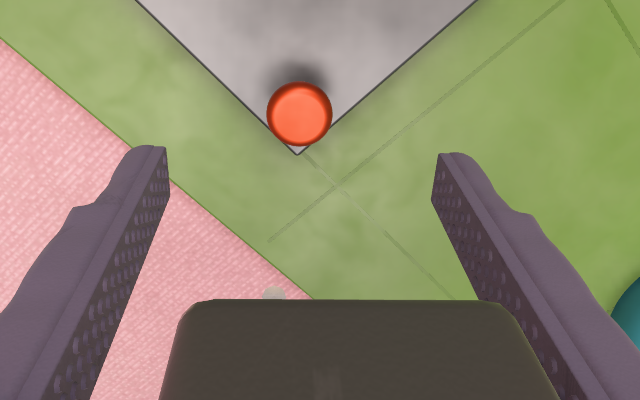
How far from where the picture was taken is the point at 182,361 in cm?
4.3

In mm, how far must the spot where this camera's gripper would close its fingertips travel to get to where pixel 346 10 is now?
95

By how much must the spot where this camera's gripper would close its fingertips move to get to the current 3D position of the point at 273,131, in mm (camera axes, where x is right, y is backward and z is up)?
(-15, -63, 21)

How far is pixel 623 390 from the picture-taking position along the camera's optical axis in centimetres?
8.4

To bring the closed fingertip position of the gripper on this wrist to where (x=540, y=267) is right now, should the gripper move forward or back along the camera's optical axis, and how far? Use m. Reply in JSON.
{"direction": "back", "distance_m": 0.056}

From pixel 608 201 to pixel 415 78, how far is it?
0.430 ft

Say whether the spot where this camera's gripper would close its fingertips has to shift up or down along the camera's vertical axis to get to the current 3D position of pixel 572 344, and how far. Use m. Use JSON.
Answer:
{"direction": "down", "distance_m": 0.033}

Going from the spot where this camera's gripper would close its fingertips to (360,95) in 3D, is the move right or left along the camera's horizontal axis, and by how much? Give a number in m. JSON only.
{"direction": "right", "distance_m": 0.023}

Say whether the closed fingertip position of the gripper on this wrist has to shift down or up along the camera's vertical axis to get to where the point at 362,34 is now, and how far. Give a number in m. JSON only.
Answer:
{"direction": "up", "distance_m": 0.063}

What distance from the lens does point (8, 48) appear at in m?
0.250

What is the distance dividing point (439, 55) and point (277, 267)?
0.142 meters

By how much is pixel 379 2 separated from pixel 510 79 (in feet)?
0.256

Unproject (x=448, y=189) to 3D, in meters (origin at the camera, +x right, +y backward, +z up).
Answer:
(0.036, -0.154, 0.003)

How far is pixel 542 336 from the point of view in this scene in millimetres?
99

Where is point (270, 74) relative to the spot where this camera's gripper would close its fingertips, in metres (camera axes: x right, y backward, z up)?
(-0.017, -0.072, 0.047)

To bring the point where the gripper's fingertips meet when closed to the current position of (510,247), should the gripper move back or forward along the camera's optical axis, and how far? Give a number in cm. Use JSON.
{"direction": "back", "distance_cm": 4.7}

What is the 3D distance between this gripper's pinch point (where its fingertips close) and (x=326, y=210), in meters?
0.124

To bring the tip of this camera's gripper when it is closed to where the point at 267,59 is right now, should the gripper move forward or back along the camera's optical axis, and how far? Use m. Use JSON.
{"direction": "forward", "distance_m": 0.069}

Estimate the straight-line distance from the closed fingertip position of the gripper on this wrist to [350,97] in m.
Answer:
0.090

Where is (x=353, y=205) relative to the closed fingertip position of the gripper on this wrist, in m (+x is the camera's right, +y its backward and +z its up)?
(0.023, -0.122, -0.011)
